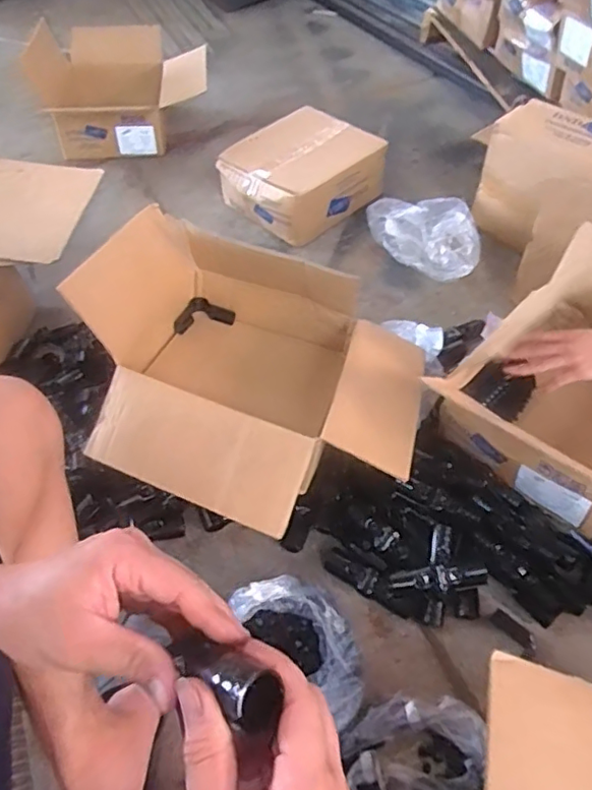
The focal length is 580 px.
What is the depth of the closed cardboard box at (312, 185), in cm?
133.4
